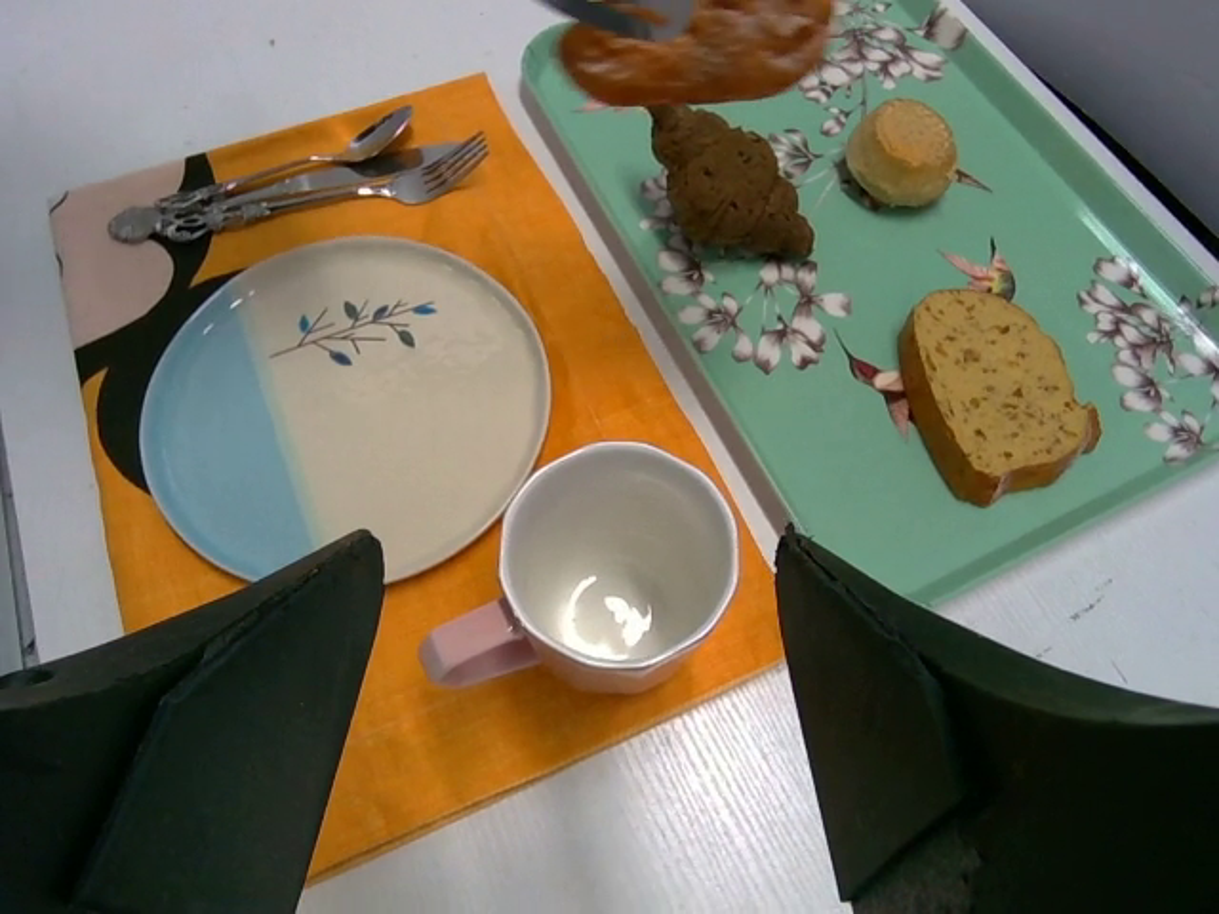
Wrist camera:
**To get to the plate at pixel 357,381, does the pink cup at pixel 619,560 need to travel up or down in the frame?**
Up

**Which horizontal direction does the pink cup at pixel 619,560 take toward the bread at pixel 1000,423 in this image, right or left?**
Right

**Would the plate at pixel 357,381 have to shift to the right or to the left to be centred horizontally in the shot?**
Right

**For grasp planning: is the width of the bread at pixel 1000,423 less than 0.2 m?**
Yep

